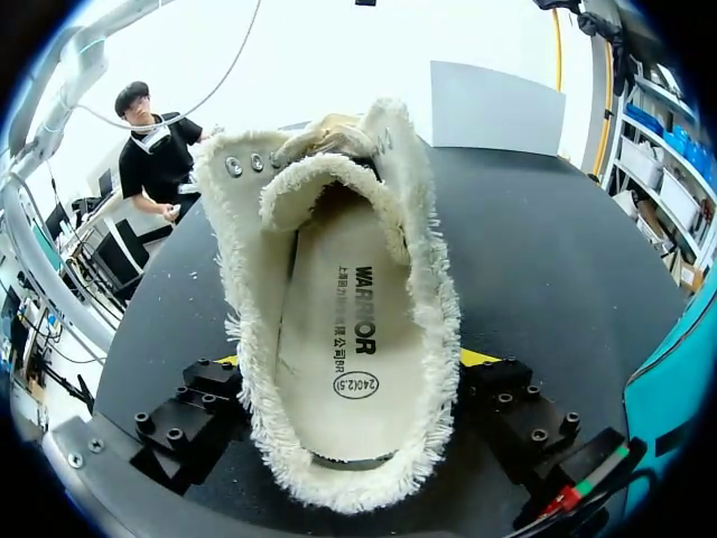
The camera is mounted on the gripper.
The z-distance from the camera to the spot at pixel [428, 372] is 6 cm.
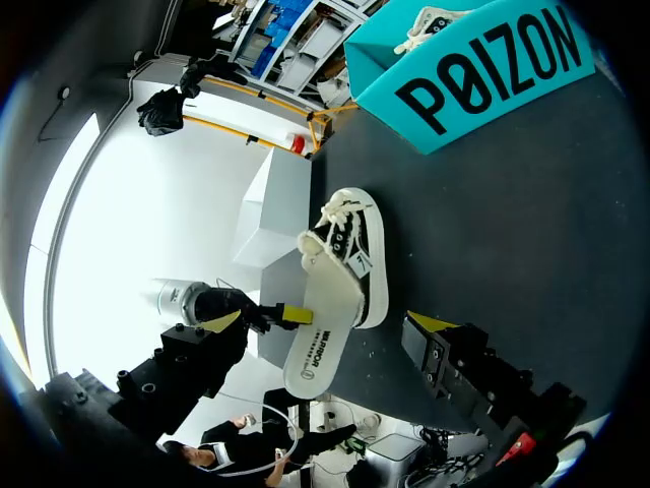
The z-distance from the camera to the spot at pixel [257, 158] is 203 cm.
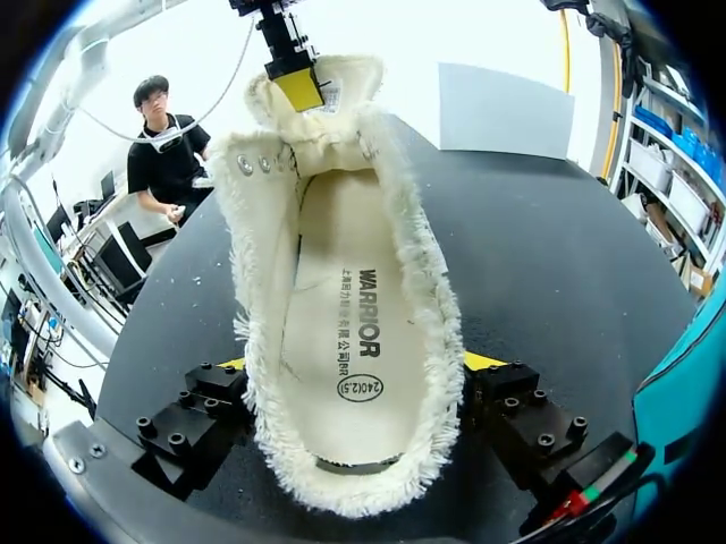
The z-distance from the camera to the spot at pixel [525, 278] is 14 cm.
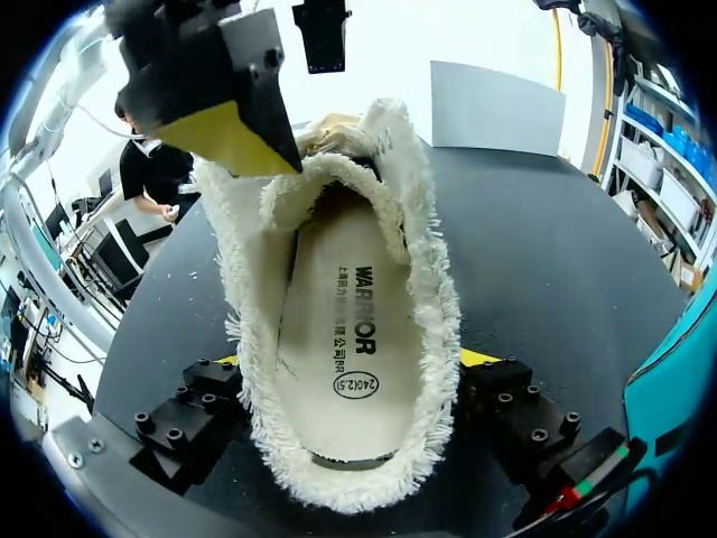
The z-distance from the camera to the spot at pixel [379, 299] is 10 cm.
